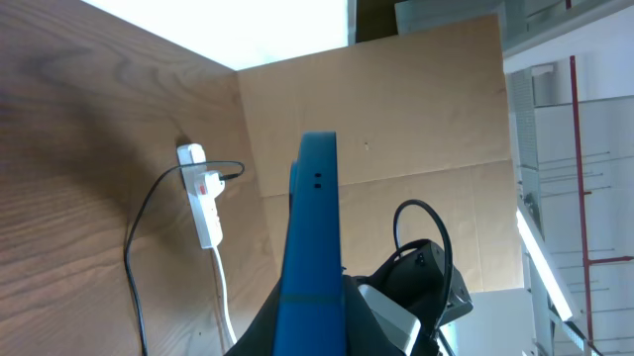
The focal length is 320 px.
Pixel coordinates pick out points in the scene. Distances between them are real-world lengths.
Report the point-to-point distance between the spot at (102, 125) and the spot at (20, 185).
Straight line: 14.1 cm.

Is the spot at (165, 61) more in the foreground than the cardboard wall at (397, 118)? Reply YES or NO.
YES.

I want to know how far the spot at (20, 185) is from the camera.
It's 31.2 cm away.

